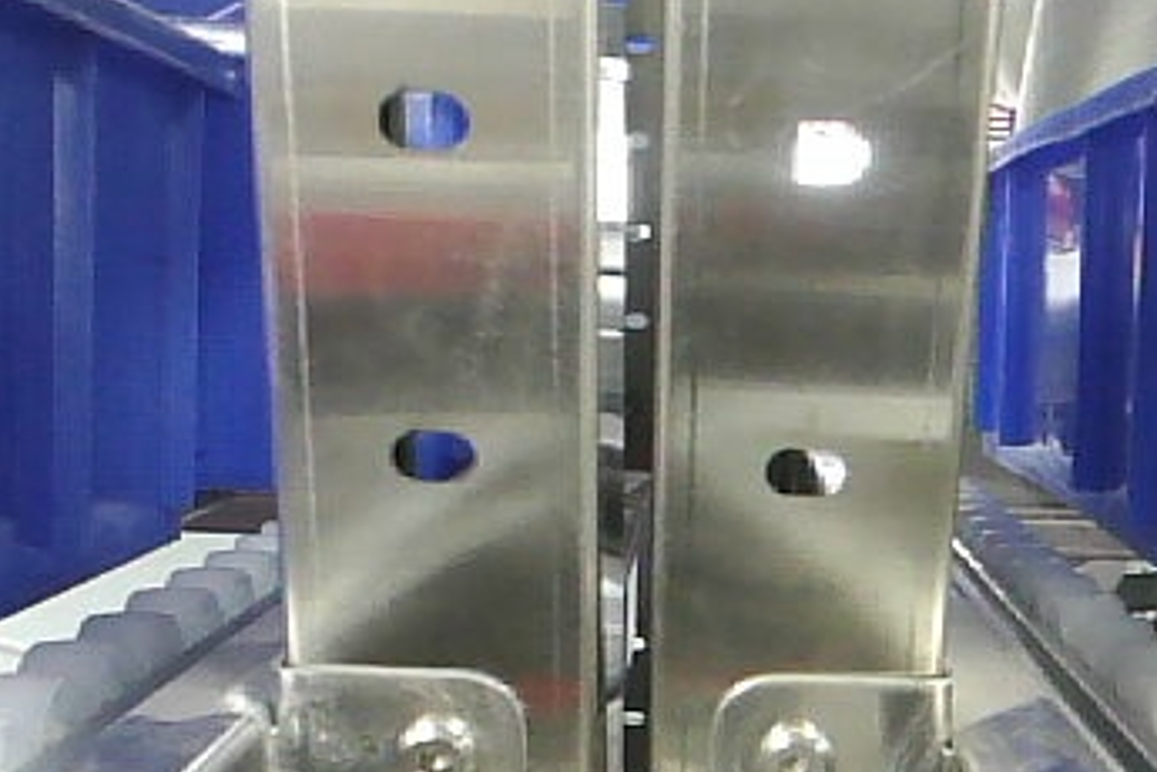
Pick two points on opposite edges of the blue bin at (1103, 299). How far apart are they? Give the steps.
True span ≈ 16.4 cm
Edge pixels: (1096, 515), (1111, 89)
Apparent span = sqrt((1111 - 1096)^2 + (515 - 89)^2) = 426 px
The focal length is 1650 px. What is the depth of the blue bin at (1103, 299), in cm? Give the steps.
Distance = focal length * true span / apparent span = 1650 * 16.4 / 426 = 63.5 cm
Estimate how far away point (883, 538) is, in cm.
25.7
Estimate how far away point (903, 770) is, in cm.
26.3
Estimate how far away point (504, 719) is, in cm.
25.7
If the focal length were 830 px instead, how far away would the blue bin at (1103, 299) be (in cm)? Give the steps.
Distance = focal length * true span / apparent span = 830 * 16.4 / 426 = 32.0 cm
